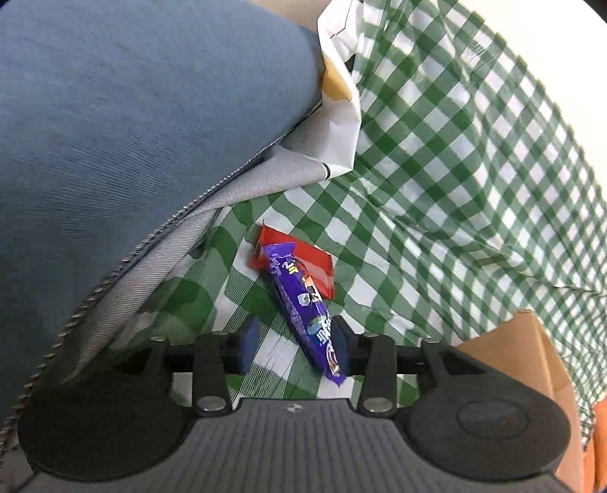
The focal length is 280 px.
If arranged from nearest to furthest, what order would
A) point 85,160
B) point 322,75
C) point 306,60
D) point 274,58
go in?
point 85,160
point 274,58
point 306,60
point 322,75

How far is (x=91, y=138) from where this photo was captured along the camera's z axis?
5.9 centimetres

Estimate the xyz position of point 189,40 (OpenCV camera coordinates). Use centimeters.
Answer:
(-4.4, -8.8, 8.5)

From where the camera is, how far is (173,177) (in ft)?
0.40

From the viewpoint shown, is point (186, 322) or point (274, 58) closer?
point (186, 322)

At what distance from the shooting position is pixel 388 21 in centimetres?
28.5

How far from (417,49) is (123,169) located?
43.3 cm

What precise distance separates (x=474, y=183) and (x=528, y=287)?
0.30 m

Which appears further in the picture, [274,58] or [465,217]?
[465,217]

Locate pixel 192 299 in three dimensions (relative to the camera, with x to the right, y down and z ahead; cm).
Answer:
(-5.8, 2.5, 14.9)

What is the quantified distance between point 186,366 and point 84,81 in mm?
95

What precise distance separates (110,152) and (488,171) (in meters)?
0.51

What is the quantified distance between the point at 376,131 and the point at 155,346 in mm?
422

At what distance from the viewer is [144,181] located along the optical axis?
97 mm

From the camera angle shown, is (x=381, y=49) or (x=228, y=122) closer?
(x=228, y=122)

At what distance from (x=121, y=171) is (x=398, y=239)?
396 millimetres

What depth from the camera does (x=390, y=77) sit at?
1.116 ft

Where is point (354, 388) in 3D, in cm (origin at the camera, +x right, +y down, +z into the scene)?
(4.9, 11.4, 21.4)

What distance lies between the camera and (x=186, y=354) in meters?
0.09

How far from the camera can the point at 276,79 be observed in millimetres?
178

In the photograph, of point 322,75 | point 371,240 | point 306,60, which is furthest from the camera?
point 371,240

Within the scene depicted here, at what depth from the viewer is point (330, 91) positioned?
0.28 meters

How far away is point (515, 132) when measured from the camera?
14.21 inches
